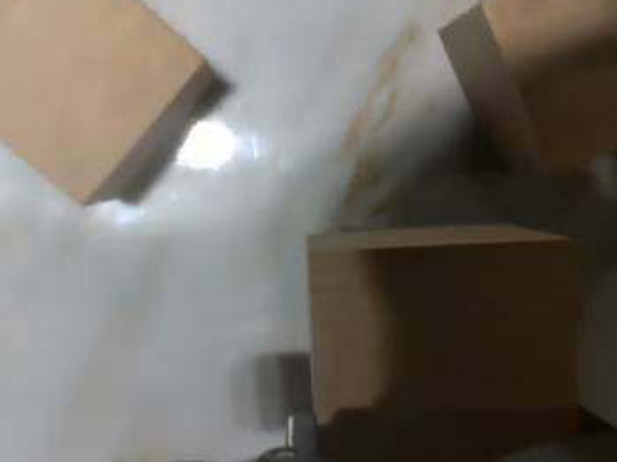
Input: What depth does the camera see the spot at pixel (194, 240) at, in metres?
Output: 0.308 m
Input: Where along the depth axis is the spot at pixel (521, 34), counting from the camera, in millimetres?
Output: 248 mm
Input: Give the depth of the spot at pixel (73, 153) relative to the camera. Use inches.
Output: 9.6 in
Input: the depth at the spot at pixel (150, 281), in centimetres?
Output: 30.9 cm
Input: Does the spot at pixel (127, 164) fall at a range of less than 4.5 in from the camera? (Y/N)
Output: N
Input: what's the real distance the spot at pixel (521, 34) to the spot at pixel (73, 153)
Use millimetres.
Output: 141 mm
